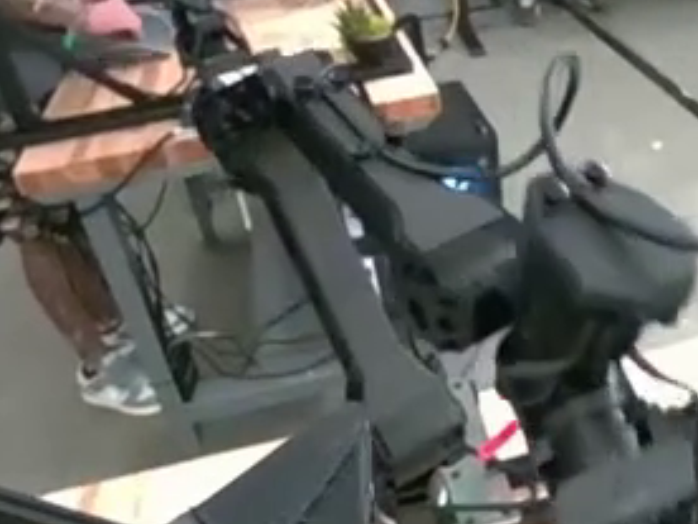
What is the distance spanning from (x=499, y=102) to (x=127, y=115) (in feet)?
7.71

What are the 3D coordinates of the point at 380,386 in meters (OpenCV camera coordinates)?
(0.024, 0.088, 0.582)

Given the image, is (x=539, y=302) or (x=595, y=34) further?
(x=595, y=34)

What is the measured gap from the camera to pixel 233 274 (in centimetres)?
260.9

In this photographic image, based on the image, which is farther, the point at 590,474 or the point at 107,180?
the point at 107,180

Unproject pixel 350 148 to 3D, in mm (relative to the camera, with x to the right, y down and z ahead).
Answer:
(3, -63, 470)

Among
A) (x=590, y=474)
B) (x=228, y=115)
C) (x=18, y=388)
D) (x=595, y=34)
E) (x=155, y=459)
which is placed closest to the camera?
(x=590, y=474)

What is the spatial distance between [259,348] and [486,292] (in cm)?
171.6

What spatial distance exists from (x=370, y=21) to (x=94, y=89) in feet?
1.85

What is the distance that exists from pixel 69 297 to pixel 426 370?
1.59 metres

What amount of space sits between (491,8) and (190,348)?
347.0cm

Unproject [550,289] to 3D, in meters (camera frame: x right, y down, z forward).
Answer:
(0.084, 0.012, 0.335)

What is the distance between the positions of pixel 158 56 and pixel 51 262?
0.56 m

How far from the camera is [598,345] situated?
33.2 cm

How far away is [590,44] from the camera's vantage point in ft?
13.46

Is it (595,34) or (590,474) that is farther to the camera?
(595,34)

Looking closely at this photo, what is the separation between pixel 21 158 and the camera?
159.7 cm

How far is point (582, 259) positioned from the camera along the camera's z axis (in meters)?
0.32

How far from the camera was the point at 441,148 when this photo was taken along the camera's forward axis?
7.122 feet

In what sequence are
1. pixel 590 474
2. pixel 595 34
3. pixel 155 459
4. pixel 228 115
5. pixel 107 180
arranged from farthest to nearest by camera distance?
pixel 595 34 → pixel 155 459 → pixel 107 180 → pixel 228 115 → pixel 590 474

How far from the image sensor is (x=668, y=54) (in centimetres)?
379.2

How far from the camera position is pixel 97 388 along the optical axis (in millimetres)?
2215

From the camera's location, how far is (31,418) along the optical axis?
2270 mm
